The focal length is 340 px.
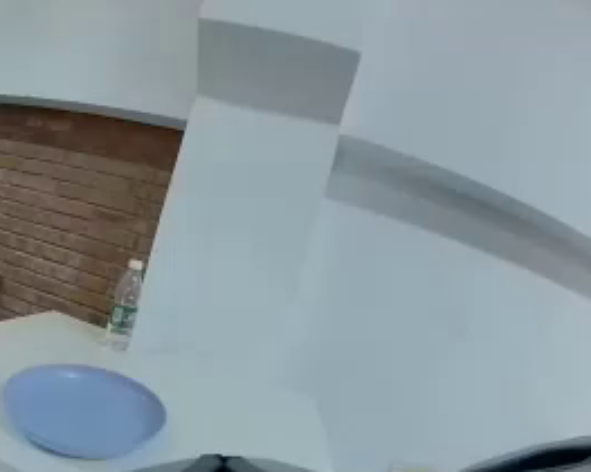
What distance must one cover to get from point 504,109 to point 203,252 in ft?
3.282

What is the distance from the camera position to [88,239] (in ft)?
3.322

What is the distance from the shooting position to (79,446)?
31.3 centimetres

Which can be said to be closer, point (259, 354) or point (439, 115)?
point (259, 354)

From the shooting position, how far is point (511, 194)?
98.3cm

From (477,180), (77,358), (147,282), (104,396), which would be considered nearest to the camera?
(104,396)

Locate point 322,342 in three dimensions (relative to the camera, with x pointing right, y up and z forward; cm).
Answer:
(9.2, -33.1, 103.9)

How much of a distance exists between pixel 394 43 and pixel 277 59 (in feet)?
1.288

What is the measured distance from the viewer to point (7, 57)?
0.910 m

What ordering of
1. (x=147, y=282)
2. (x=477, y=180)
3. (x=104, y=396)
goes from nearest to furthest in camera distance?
(x=104, y=396), (x=147, y=282), (x=477, y=180)

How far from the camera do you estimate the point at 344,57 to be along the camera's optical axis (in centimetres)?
81.3

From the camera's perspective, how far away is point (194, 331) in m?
0.829

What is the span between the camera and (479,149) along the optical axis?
0.984 m

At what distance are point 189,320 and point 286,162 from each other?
484 mm

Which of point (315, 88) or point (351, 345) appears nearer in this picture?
point (315, 88)

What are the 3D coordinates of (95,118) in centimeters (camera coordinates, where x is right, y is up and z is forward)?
(-67.5, 44.3, 105.0)

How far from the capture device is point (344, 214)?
1.086 meters

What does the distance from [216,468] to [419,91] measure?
108.9 cm

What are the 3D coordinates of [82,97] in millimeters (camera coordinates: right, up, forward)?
(-645, 468, 923)

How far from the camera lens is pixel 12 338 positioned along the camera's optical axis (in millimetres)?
534

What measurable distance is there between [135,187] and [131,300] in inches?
19.05

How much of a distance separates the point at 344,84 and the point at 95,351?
0.882 metres

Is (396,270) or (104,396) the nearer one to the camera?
(104,396)
